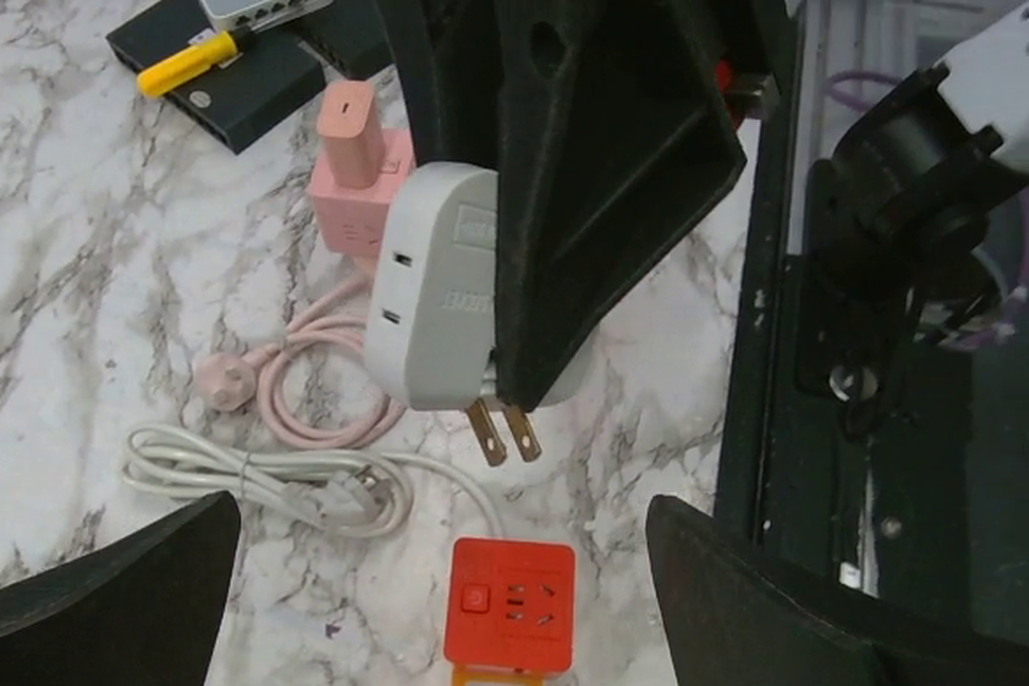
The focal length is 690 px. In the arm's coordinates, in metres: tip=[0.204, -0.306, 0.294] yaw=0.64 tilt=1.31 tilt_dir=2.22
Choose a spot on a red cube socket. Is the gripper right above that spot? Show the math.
Red cube socket: pixel (510, 613)
Spot straight below the gripper: (464, 636)
Error right in the image ≈ 0.022 m
Error up in the image ≈ 0.011 m
Image right, in the arm's axes = (cos(yaw), sin(yaw)) = (cos(0.64), sin(0.64)) = (0.802, 0.597)
Image up, in the arm's axes = (-sin(yaw), cos(yaw)) = (-0.597, 0.802)
Move = error right * image right + error up * image up = 0.022 * (0.802, 0.597) + 0.011 * (-0.597, 0.802) = (0.011, 0.022) m
Goal = tip + move = (0.204, -0.306) + (0.011, 0.022) = (0.215, -0.284) m
Distance to move = sqrt(0.011^2 + 0.022^2) = 0.025 m
Lined up (within 0.02 m)? 0.025 >= 0.02, so no
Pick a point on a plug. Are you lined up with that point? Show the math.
Plug: pixel (366, 160)
Spot straight below the gripper: (464, 636)
Error right in the image ≈ -0.057 m
Error up in the image ≈ 0.265 m
Image right, in the arm's axes = (cos(yaw), sin(yaw)) = (cos(0.64), sin(0.64)) = (0.802, 0.597)
Image up, in the arm's axes = (-sin(yaw), cos(yaw)) = (-0.597, 0.802)
Move = error right * image right + error up * image up = -0.057 * (0.802, 0.597) + 0.265 * (-0.597, 0.802) = (-0.204, 0.179) m
Goal = tip + move = (0.204, -0.306) + (-0.204, 0.179) = (0.000, -0.127) m
Distance to move = sqrt((-0.204)^2 + 0.179^2) = 0.271 m
Lined up (within 0.02 m)? 0.271 >= 0.02, so no
